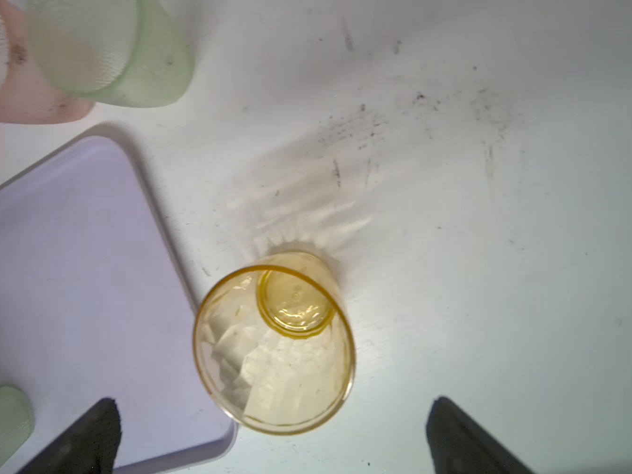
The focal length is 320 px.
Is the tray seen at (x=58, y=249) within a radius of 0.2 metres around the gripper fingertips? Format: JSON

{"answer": false}

